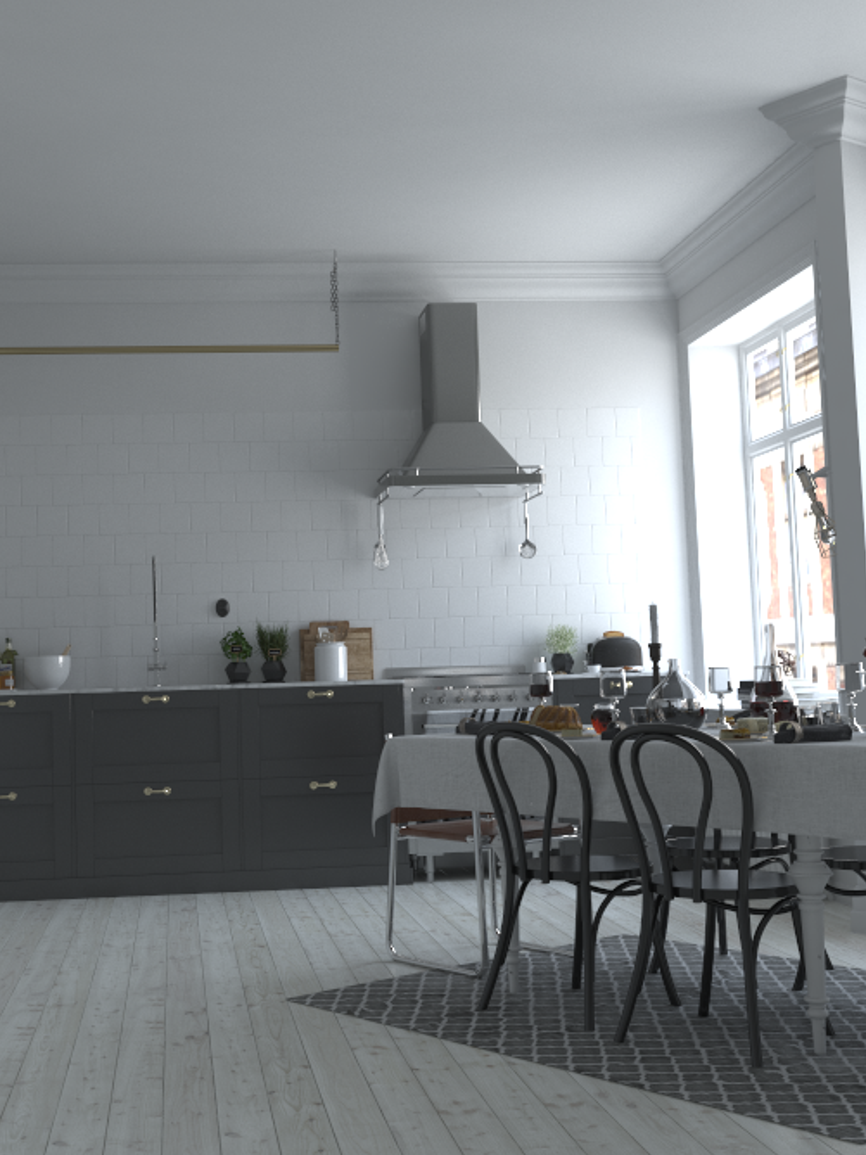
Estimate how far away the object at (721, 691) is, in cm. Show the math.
Opposite edges: (718, 666), (722, 729)
Real size: about 21.8 cm
Apparent size = sqrt((722 - 718)^2 + (729 - 666)^2) = 63 px
Focal length: about 1530 px
Distance from the camera = focal length * real size / apparent size = 1530 * 21.8 / 63 = 529.4 cm
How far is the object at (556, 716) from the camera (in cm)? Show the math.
Opposite edges: (529, 719), (581, 719)
Real size: about 17.9 cm
Apparent size = 581 - 529 = 52 px
Distance from the camera = focal length * real size / apparent size = 1530 * 17.9 / 52 = 526.7 cm
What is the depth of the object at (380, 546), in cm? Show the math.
Opposite edges: (381, 501), (381, 570)
Real size: about 37.7 cm
Apparent size = 570 - 501 = 69 px
Distance from the camera = focal length * real size / apparent size = 1530 * 37.7 / 69 = 836.0 cm
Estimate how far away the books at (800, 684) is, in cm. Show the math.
Opposite edges: (738, 684), (820, 684)
Real size: about 40.6 cm
Apparent size = 820 - 738 = 82 px
Distance from the camera = focal length * real size / apparent size = 1530 * 40.6 / 82 = 757.5 cm
